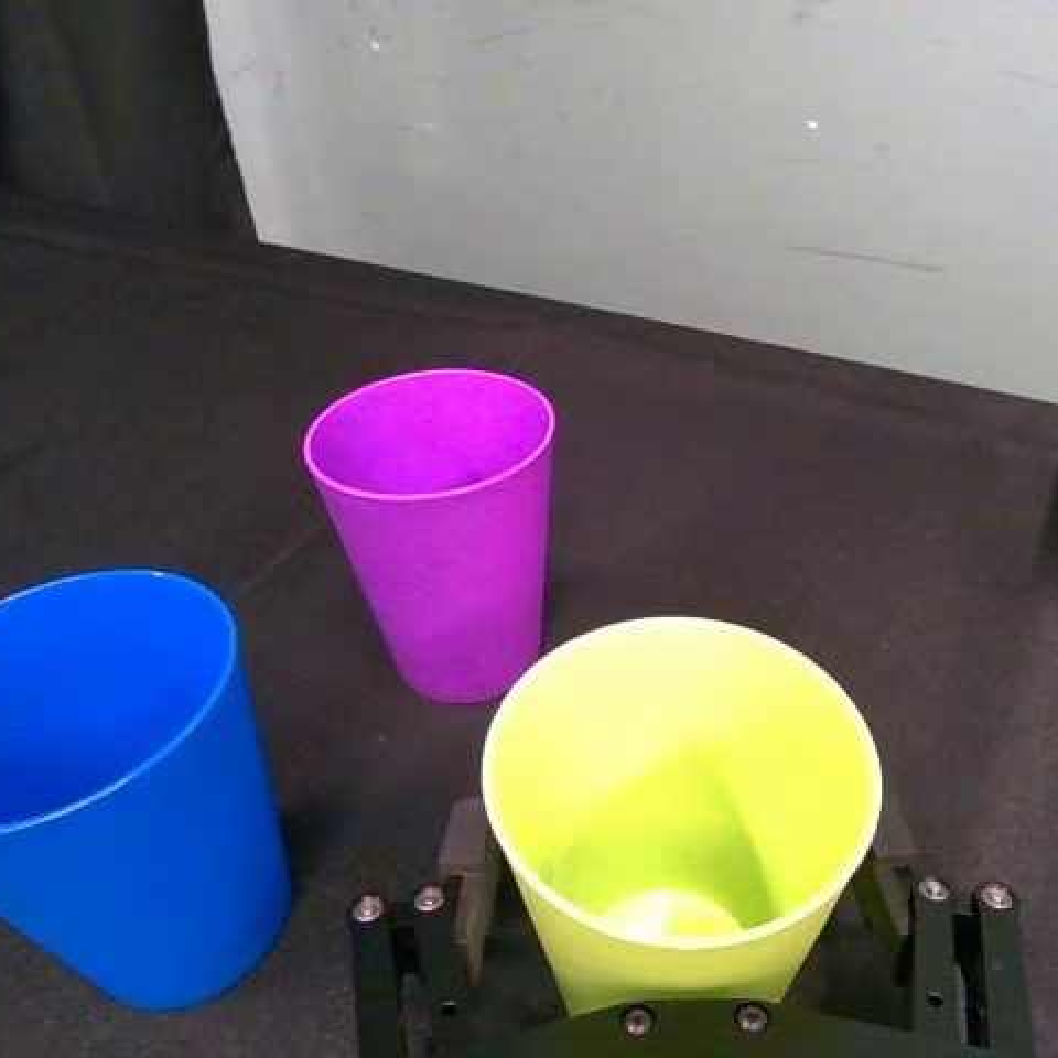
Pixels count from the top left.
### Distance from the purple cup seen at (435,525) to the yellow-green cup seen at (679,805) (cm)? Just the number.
8.4

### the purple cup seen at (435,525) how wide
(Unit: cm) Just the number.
5.4

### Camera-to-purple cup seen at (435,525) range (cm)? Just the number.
20.4

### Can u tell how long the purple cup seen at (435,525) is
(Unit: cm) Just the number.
9.4

